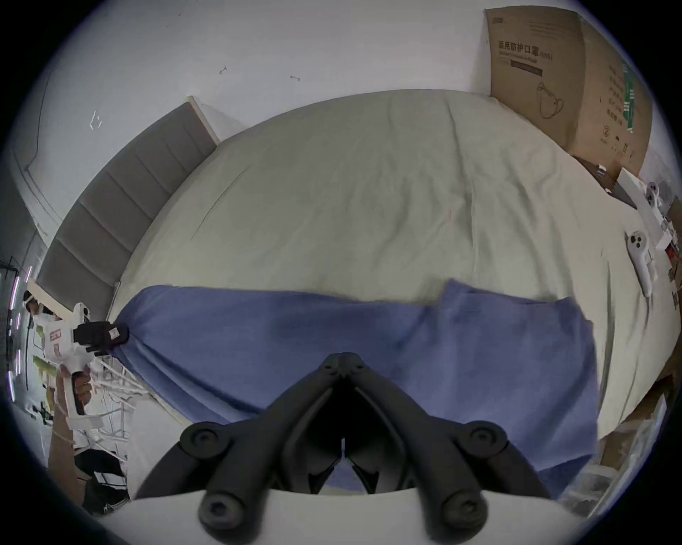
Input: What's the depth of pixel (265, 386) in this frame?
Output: 15.9 cm or so.
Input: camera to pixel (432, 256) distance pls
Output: 19.2 cm or so.
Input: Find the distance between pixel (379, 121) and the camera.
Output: The camera is 40.9 cm from pixel (379, 121).
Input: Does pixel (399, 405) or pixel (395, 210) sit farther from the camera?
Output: Pixel (395, 210), I'd say.
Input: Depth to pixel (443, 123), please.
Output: It's 34.9 cm away.
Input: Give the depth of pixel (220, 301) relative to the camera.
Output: I'd say 23.0 cm.
